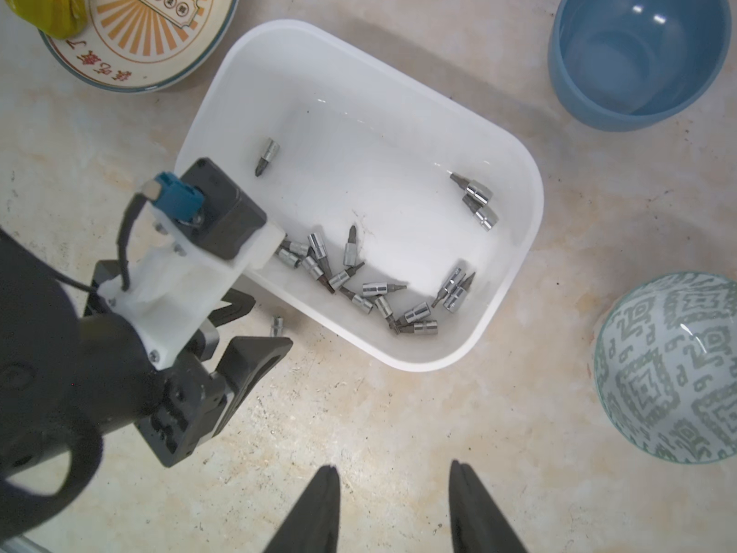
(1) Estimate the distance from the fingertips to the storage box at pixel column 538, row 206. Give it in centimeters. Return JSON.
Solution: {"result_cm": 17.3}
